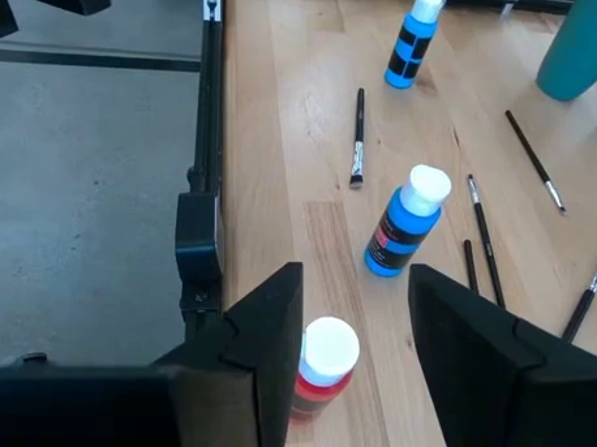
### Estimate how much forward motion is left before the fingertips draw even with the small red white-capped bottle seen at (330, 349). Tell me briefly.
5.8 centimeters along the approach axis.

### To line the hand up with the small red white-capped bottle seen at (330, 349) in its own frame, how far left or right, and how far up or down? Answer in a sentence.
The gripper should go 0.7 centimeters to the left and 6.8 centimeters down.

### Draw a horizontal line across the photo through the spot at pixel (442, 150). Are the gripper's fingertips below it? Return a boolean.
True.

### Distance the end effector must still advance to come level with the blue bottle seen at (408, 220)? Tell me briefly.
15.9 centimeters more.

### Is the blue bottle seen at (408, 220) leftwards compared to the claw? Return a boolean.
False

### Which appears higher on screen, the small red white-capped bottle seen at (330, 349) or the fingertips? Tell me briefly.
The fingertips are higher in the picture.

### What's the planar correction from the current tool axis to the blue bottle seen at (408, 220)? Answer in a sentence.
The alignment correction needed for the blue bottle seen at (408, 220) in the end effector's frame is 4.5 centimeters to the right and 4.8 centimeters down.

